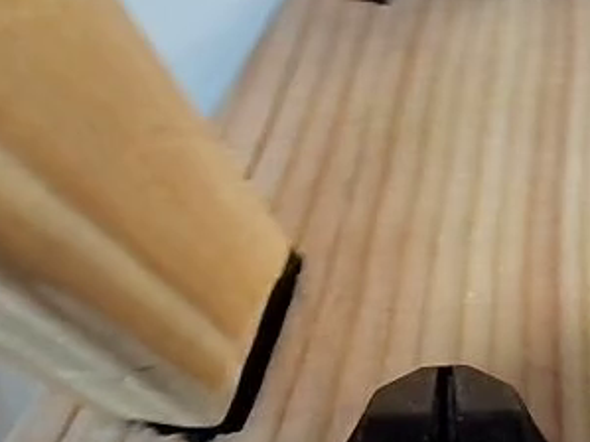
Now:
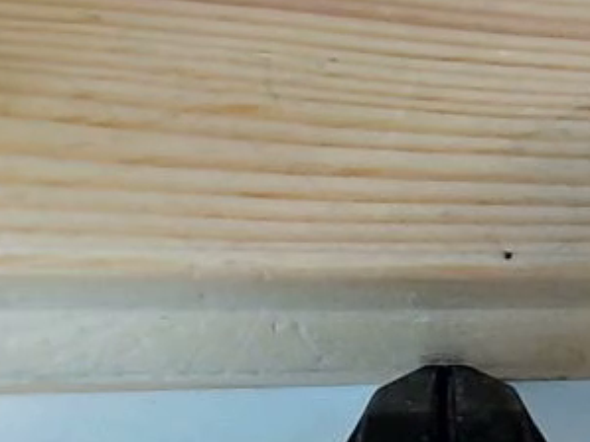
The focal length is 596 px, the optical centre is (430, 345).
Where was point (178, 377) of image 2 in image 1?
out of view
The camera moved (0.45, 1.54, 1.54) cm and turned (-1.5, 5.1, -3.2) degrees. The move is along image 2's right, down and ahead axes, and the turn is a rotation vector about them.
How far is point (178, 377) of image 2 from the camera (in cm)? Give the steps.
In image 1: out of view, so can't triangulate
Depth by eye ≈ 9.8 cm
